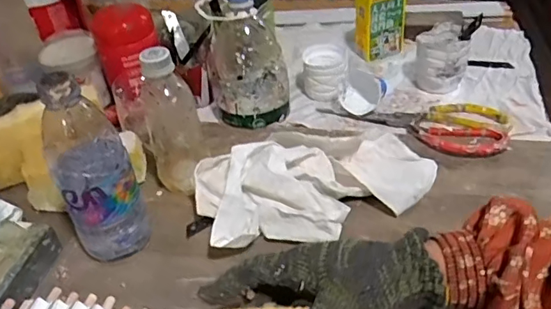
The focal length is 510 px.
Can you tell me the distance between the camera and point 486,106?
662mm

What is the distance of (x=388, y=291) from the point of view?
32.1 cm

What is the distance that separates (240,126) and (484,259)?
15.04 inches

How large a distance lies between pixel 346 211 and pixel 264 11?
1.252 feet

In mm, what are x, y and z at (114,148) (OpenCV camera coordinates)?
(-143, -5, 453)

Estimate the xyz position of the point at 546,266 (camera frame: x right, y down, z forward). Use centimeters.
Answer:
(17.7, 7.3, 33.3)

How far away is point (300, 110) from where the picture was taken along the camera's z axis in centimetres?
69.5

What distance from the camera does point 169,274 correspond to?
495 mm

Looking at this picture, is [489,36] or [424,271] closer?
[424,271]

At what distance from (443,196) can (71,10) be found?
60.2 cm

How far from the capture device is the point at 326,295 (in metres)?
0.325

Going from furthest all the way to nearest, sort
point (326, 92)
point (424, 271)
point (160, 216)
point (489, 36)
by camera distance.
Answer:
1. point (489, 36)
2. point (326, 92)
3. point (160, 216)
4. point (424, 271)

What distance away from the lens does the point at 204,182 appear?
0.536m

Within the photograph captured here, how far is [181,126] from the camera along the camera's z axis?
0.514m

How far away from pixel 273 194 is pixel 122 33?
32.3 centimetres

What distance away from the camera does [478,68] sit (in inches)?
28.92

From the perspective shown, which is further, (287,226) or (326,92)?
(326,92)

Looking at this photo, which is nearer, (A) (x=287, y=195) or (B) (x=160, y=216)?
(A) (x=287, y=195)

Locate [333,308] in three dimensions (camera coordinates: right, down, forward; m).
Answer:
(0.036, 0.096, 0.318)

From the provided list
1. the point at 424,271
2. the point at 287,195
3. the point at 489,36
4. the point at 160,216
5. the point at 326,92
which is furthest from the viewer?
the point at 489,36

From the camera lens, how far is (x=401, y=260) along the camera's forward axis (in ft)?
1.093

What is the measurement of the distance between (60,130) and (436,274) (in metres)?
0.311

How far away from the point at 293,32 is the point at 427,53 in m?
0.265
